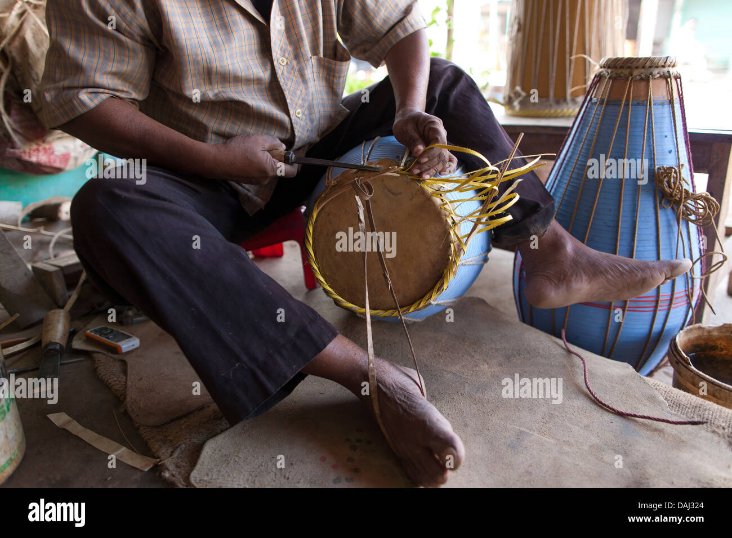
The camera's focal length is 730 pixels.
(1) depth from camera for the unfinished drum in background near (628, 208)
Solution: Around 1.200 m.
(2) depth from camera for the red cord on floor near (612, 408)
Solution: Around 1.049 m.
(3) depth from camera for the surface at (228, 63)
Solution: Around 1.064 m.
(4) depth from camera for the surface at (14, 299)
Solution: Around 1.381 m.
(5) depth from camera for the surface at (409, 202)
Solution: Around 1.013 m.
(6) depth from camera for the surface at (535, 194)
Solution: Around 1.122 m.
